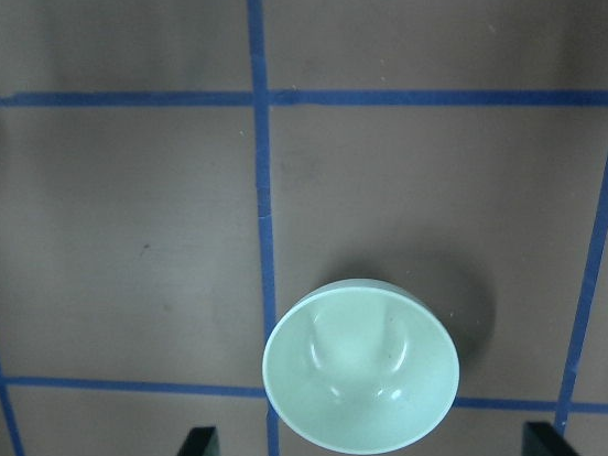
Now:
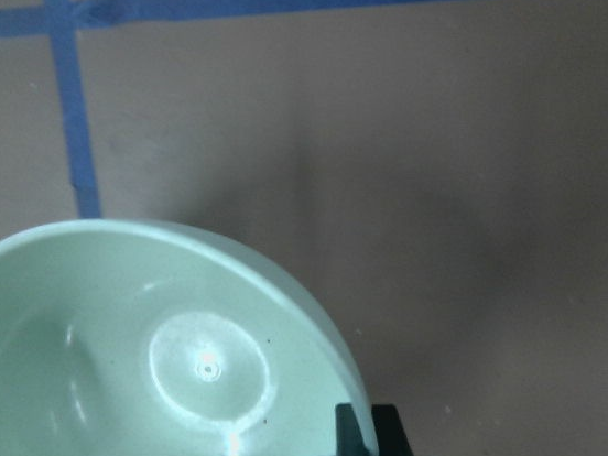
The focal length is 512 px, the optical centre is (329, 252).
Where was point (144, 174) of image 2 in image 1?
[299, 184]
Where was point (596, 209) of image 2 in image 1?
[541, 217]
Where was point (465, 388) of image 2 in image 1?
[464, 306]
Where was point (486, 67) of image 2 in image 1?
[490, 141]
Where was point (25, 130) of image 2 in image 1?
[233, 156]
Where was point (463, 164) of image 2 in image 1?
[473, 190]
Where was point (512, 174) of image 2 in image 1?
[499, 196]
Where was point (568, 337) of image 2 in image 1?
[521, 282]
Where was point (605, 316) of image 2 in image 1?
[541, 272]
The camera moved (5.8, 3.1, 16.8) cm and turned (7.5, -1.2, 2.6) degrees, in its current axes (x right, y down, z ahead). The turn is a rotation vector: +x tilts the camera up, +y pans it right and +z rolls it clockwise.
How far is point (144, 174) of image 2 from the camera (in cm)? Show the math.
Same point in image 1: (299, 184)
Lens distortion: small
With the camera's turn undone = (299, 184) rotated by (-7.5, 1.2, -2.6) degrees = (308, 253)
Disparity in x = 308 - 144 = 164 px
Pixels from centre = 308 - 329 = -21 px
Depth = (focal length * move right - pixels from centre * move ahead) / disparity = (512 * 5.8 - (-21) * 16.8) / 164 = (2969.6 - (-352.8)) / 164 = 3322.4 / 164 = 20.3 cm
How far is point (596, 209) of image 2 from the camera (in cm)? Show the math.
Same point in image 1: (541, 217)
Lens distortion: small
With the camera's turn undone = (541, 217) rotated by (-7.5, 1.2, -2.6) degrees = (553, 274)
Disparity in y = 274 - 209 = 65 px
Pixels from centre = 274 - 252 = 22 px
Depth = (focal length * move down - pixels from centre * move ahead) / disparity = (512 * 3.1 - 22 * 16.8) / 65 = (1587.2 - 369.6) / 65 = 1217.6 / 65 = 18.7 cm
